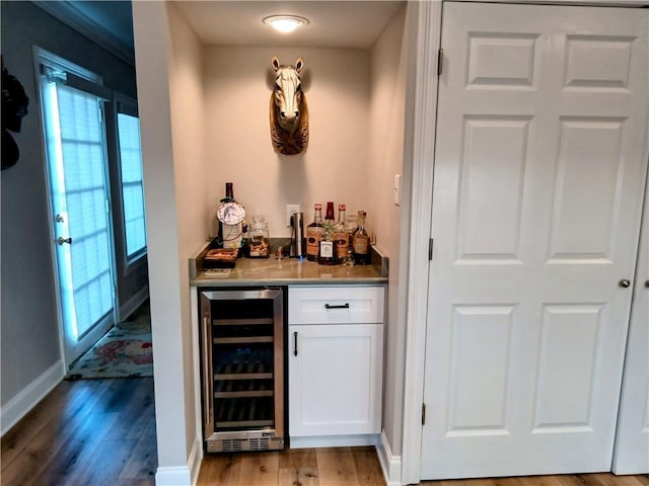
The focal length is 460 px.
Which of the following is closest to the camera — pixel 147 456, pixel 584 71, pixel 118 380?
pixel 584 71

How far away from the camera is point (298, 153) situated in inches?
103

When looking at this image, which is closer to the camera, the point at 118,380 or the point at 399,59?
the point at 399,59

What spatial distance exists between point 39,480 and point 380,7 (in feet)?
8.31

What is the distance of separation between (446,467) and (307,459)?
0.66m

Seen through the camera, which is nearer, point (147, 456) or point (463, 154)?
point (463, 154)

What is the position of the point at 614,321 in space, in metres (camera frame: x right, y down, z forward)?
(1.26, 0.34, 2.01)

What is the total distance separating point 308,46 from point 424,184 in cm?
114

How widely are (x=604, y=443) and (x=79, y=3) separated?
385cm

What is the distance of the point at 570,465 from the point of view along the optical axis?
214 cm

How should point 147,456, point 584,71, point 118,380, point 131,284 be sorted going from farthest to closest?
point 131,284
point 118,380
point 147,456
point 584,71

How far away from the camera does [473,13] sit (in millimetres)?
1744

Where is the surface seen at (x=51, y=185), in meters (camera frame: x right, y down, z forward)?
(-1.70, -0.36, 2.86)

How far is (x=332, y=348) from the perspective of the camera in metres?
2.20

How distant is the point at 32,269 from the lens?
2678mm

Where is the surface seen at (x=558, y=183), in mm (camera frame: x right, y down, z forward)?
(963, -244, 1895)

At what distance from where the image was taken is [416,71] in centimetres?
177

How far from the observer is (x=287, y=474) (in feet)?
7.00

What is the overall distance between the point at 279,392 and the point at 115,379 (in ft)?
4.57

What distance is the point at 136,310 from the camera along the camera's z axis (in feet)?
14.3

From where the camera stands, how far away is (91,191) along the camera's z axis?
3549mm

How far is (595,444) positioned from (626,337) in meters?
0.53
